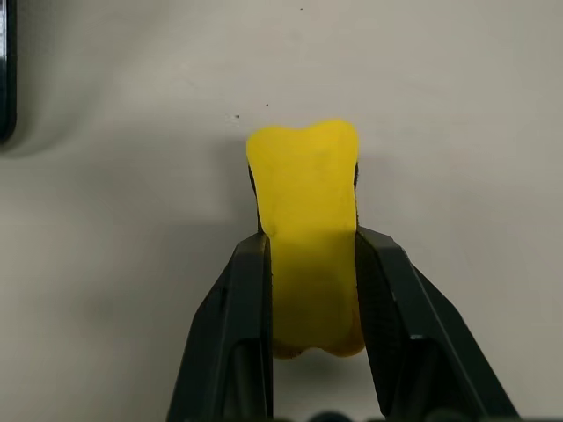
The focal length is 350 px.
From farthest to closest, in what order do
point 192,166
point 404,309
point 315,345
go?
point 192,166
point 315,345
point 404,309

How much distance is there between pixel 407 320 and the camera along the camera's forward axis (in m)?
0.063

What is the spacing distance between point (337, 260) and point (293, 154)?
3.3cm

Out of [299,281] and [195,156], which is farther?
[195,156]

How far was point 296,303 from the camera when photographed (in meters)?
0.089

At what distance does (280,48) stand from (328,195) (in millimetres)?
78

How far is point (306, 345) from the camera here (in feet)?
0.284

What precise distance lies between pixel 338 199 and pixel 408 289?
0.123 feet

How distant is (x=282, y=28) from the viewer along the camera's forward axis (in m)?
0.146

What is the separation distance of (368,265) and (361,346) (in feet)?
0.075

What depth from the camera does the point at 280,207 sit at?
3.81 inches

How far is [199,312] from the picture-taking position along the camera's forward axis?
6.7cm

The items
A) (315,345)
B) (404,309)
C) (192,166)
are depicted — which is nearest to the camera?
(404,309)

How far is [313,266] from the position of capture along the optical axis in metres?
0.092

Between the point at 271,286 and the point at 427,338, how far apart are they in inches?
1.42

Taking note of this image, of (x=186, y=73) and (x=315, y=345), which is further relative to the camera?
(x=186, y=73)

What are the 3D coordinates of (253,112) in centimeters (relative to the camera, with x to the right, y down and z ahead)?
(-0.9, -3.8, 13.3)

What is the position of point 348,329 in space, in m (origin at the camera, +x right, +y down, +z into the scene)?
(0.018, 0.030, 0.089)

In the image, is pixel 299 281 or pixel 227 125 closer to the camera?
pixel 299 281

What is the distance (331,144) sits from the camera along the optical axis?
0.104 m

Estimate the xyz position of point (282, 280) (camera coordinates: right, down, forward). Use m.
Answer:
(0.002, 0.018, 0.090)

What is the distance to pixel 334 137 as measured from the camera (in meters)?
0.105
